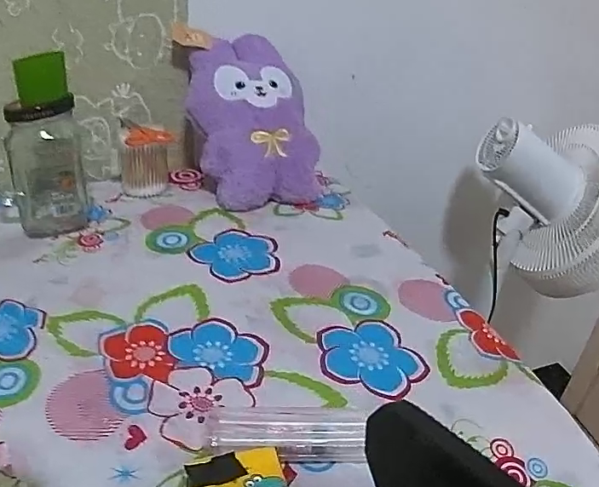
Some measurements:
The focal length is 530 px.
**Question:** Ranking point 338,387 and the purple plush rabbit near 255,130 by distance from the camera, which comes out farther?
**Answer:** the purple plush rabbit near 255,130

**Question:** What depth does the camera see point 184,232 at? No need to be exact. Spell it out.
**Answer:** five hundred twenty millimetres

**Question:** Please tell me the depth of the cotton-swab jar near 146,164 as seen from the camera. No need to be exact. Spell it out.
**Answer:** five hundred seventy-six millimetres

